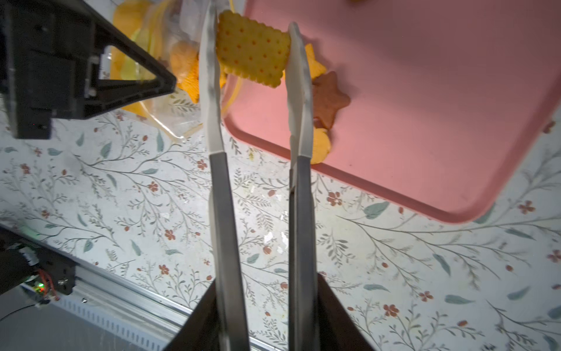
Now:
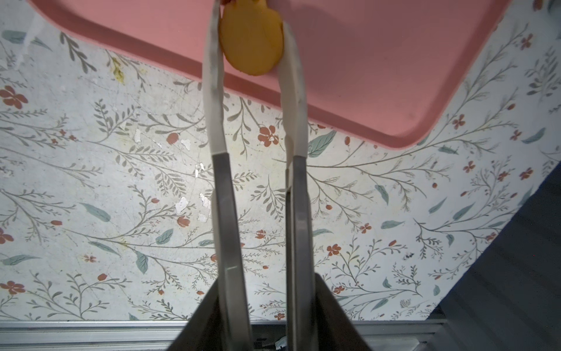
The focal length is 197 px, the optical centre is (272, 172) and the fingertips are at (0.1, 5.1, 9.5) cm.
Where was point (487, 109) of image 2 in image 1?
out of view
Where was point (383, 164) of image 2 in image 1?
[439, 235]
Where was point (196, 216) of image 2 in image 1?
[276, 248]
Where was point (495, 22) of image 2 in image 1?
[541, 126]
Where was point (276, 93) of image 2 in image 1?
[341, 171]
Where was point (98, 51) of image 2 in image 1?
[244, 145]
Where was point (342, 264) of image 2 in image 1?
[401, 330]
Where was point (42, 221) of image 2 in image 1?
[191, 231]
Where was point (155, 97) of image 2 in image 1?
[266, 169]
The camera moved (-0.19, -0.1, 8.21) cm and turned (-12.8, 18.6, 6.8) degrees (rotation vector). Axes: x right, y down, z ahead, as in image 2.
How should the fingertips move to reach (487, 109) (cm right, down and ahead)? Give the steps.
Same point in image 1: out of view, so can't triangulate
Depth ≈ 19.8 cm
Right of the camera ≈ 21.8 cm
Down from the camera ≈ -5.9 cm
Offset = (right, down, depth) - fingertips = (21.8, -5.9, 19.8) - (0.1, 5.1, 9.5) = (21.7, -11.0, 10.3) cm
Would the fingertips close on that exact spot? no
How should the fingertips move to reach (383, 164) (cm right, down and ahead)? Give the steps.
Same point in image 1: (439, 235)
Lens distortion: small
With the camera's turn undone = (439, 235) rotated by (12.8, -18.6, -6.8) degrees = (350, 169)
Parallax in x = 350 - 383 = -33 px
Pixels from centre = 350 - 272 = 78 px
Depth = (focal length × move right - pixels from centre × move ahead) / parallax = (197 × (-0.19) - 78 × 8.21) / (-33) = (-37.43 - 640.38) / (-33) = -677.81 / (-33) = 20.5 cm
Right of the camera = (x - centre x) × depth / focal length = (383 - 272) × 20.5 / 197 = 11.6 cm
Down from the camera = (y - centre y) × depth / focal length = (164 - 172) × 20.5 / 197 = -0.8 cm
Offset = (right, down, depth) - fingertips = (11.6, -0.8, 20.5) - (0.1, 5.1, 9.5) = (11.5, -5.9, 11.0) cm
Would the fingertips close on that exact spot? no
